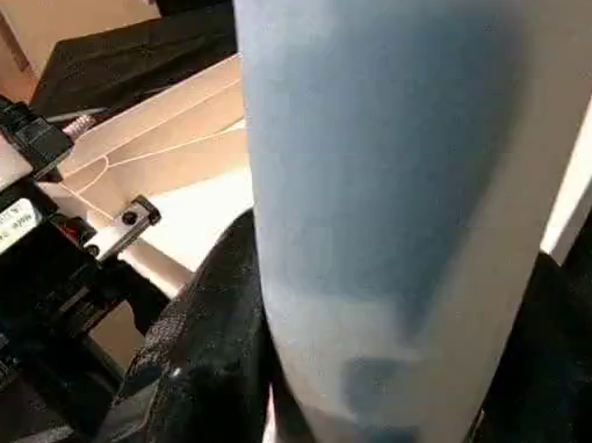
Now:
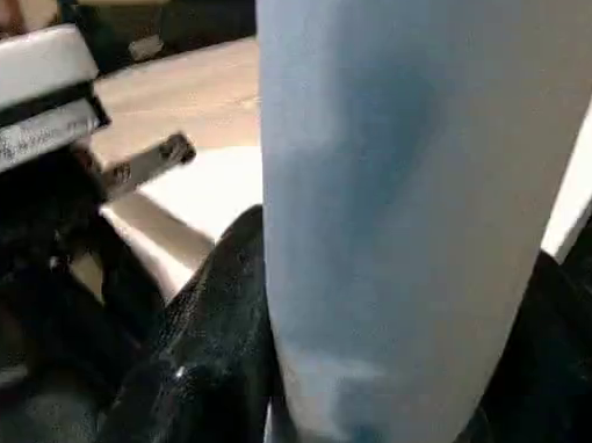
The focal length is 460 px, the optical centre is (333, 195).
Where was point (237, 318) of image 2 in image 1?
on the gripper
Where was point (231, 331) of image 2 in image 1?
on the gripper
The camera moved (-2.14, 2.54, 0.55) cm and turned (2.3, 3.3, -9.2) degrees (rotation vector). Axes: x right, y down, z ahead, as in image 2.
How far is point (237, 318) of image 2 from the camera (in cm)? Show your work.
Match in image 1: it moves with the camera, so can't triangulate
Depth by eye ~ 6.3 cm
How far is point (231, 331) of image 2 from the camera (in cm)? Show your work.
Match in image 1: it moves with the camera, so can't triangulate
Depth by eye ~ 6.2 cm
